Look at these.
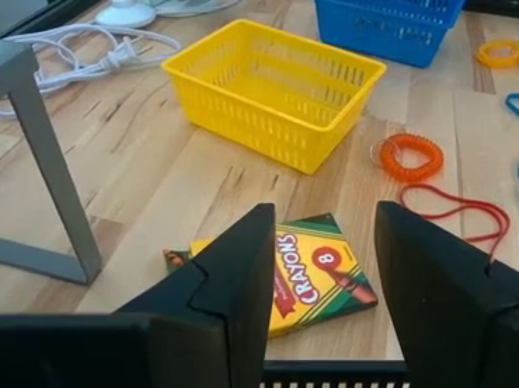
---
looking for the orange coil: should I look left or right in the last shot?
right
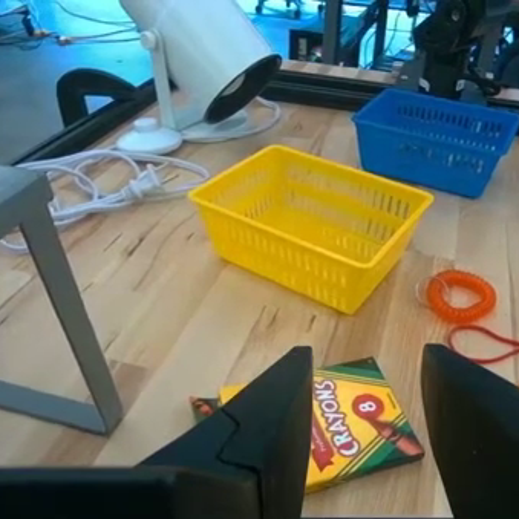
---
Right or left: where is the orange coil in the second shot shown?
right
